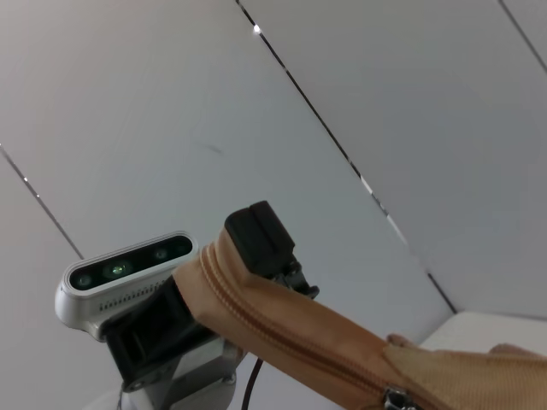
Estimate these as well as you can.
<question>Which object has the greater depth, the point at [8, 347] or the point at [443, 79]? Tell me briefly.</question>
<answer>The point at [8, 347], I'd say.</answer>
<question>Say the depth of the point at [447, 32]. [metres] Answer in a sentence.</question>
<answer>That's 0.534 m.</answer>
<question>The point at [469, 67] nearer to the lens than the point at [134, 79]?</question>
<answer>yes</answer>
